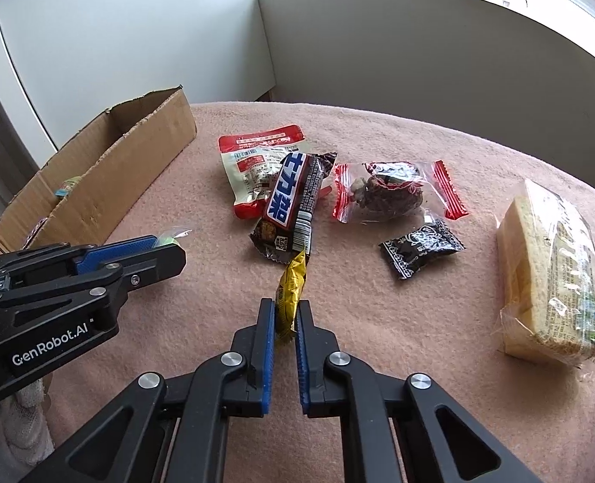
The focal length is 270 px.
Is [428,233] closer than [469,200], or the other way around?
[428,233]

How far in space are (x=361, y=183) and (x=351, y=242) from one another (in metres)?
0.038

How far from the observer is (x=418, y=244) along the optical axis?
14.2 cm

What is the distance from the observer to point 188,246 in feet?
0.561

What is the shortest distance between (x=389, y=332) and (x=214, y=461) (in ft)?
0.337

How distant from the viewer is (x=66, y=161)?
0.234 m

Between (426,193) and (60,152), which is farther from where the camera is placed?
(60,152)

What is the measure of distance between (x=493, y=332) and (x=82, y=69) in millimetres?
527

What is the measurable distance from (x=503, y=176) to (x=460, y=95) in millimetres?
480

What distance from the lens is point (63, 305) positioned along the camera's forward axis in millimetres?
66

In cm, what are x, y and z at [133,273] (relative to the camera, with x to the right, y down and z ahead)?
(-7.7, 1.5, 10.8)

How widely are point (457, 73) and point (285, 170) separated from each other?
1.954 feet

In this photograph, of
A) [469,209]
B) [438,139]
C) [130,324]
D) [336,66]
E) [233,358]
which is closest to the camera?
[233,358]

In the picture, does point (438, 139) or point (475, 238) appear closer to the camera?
point (475, 238)

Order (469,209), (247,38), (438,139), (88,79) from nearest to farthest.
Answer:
(469,209) < (438,139) < (88,79) < (247,38)

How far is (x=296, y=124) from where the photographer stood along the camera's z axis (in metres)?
0.255

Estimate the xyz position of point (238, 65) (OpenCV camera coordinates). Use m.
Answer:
(-0.137, -0.430, 0.532)

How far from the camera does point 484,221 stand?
155 millimetres

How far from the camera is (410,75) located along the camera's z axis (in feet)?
1.686

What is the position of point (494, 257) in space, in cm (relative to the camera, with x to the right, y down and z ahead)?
(12.8, 1.1, 13.7)

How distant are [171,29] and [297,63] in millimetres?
377

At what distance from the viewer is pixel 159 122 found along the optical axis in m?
0.208

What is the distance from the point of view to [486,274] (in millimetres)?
131
